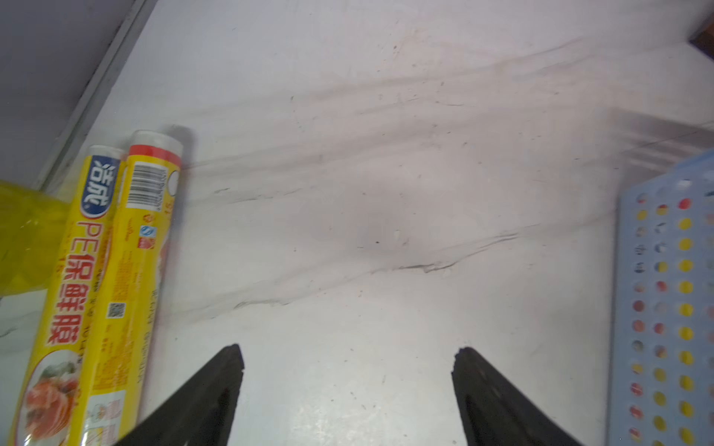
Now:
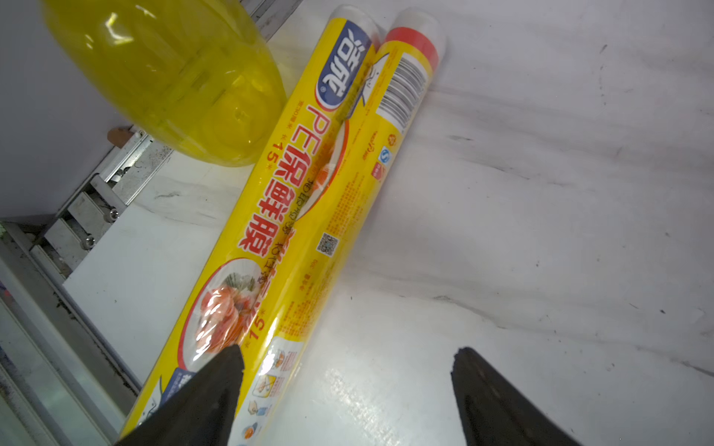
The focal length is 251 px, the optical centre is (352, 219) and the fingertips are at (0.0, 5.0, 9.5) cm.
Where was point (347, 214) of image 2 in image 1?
[126, 282]
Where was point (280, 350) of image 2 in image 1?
[98, 404]
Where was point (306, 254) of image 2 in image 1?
[101, 324]
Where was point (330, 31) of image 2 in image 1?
[84, 166]
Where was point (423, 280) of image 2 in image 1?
[223, 299]
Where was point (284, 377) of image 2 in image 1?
[114, 423]
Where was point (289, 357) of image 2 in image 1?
[113, 406]
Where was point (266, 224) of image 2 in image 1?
[67, 318]
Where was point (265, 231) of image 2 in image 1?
[69, 323]
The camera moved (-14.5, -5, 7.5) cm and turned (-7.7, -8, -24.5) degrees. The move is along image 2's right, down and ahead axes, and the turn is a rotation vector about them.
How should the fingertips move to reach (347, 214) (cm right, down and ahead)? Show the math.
In image 1: (126, 282)
Lens distortion: small
With the camera's turn undone = (126, 282) rotated by (7.7, 8, 24.5) degrees = (184, 162)
Disparity in x = 184 - 347 = -163 px
Pixels from centre = 184 - 352 = -168 px
Depth = (focal length * move right - pixels from centre * move ahead) / disparity = (251 * (-14.5) - (-168) * 7.5) / (-163) = (-3639.5 - (-1260)) / (-163) = -2379.5 / (-163) = 14.6 cm
Right of the camera = (x - centre x) * depth / focal length = (347 - 352) * 14.6 / 251 = -0.3 cm
Down from the camera = (y - centre y) * depth / focal length = (214 - 219) * 14.6 / 251 = -0.3 cm
Offset = (right, down, depth) - fingertips = (-0.3, -0.3, 14.6) - (0.0, 5.0, 9.5) = (-0.3, -5.3, 5.1) cm
Between the fingers? no
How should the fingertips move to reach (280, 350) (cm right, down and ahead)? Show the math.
In image 1: (98, 404)
Lens distortion: small
With the camera's turn undone = (98, 404) rotated by (7.7, 8, 24.5) degrees = (134, 248)
Disparity in x = 134 - 280 = -146 px
Pixels from centre = 134 - 352 = -218 px
Depth = (focal length * move right - pixels from centre * move ahead) / disparity = (251 * (-14.5) - (-218) * 7.5) / (-146) = (-3639.5 - (-1635)) / (-146) = -2004.5 / (-146) = 13.7 cm
Right of the camera: about -3.9 cm
Down from the camera: about 6.7 cm
Offset = (right, down, depth) - fingertips = (-3.9, 6.7, 13.7) - (0.0, 5.0, 9.5) = (-3.9, 1.7, 4.2) cm
Between the fingers? no
